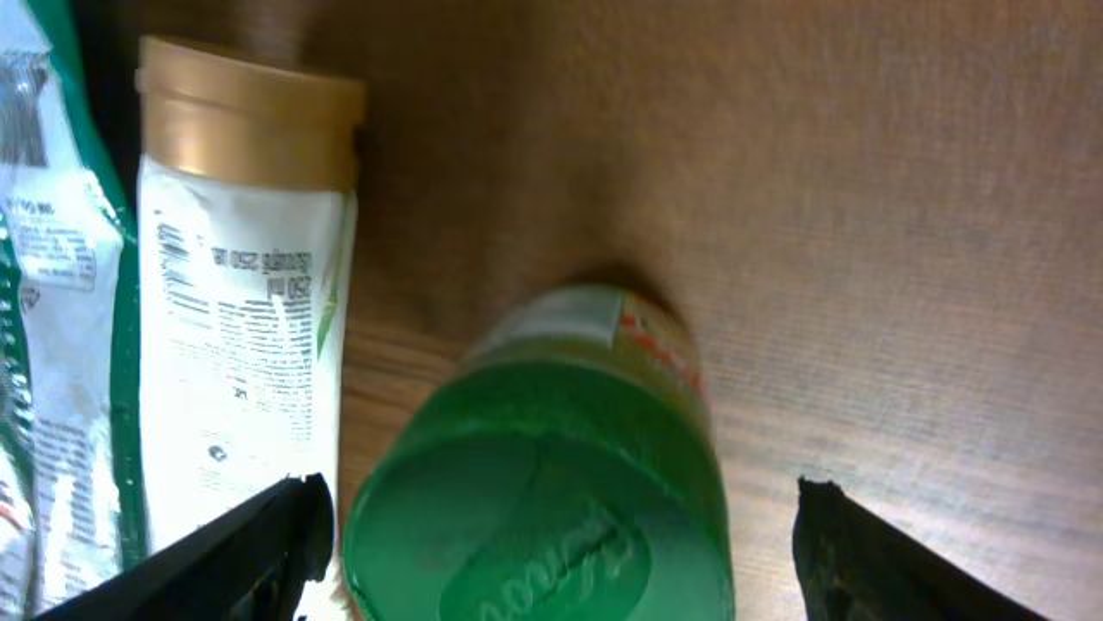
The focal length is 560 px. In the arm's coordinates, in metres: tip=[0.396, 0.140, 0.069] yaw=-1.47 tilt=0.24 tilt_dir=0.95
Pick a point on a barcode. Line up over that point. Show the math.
Barcode: at (193, 309)
Going straight down, the gripper lands at: (545, 513)
Gap right in the picture ≈ -0.093 m
Gap up in the picture ≈ 0.022 m
Picture right, in the arm's axes = (cos(yaw), sin(yaw)) = (cos(-1.47), sin(-1.47)) = (0.101, -0.995)
Picture up, in the arm's axes = (-sin(yaw), cos(yaw)) = (0.995, 0.101)
Move = gap right × picture right + gap up × picture up = -0.093 × (0.101, -0.995) + 0.022 × (0.995, 0.101) = (0.012, 0.095) m
Target = tip + move = (0.396, 0.140) + (0.012, 0.095) = (0.408, 0.235) m
Length of the move = √(0.012² + 0.095²) = 0.096 m
Lined up before moving (within 0.02 m)? 0.096 ≥ 0.02, so no
